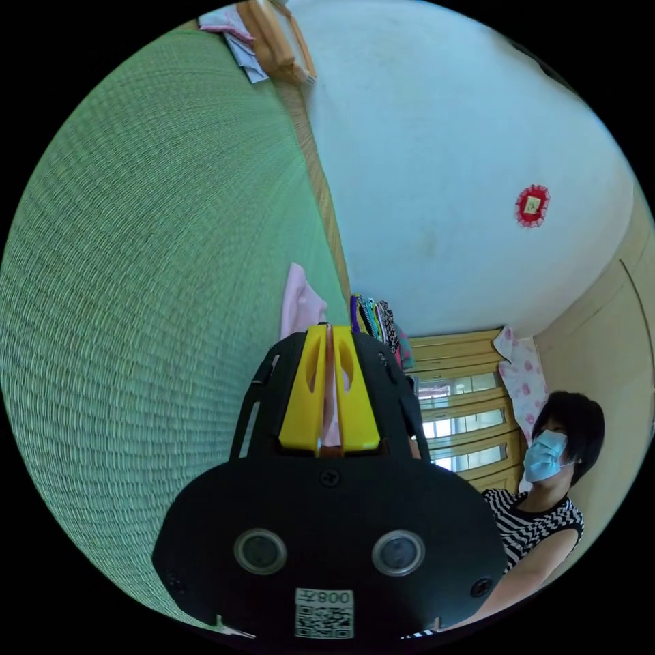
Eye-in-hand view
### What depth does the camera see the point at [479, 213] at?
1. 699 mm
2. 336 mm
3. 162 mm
1.

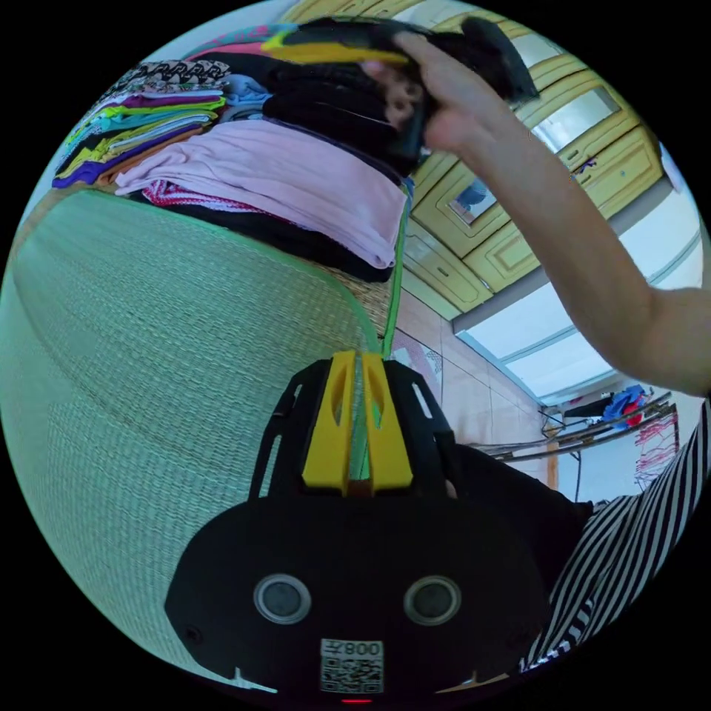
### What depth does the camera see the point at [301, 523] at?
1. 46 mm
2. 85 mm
1.

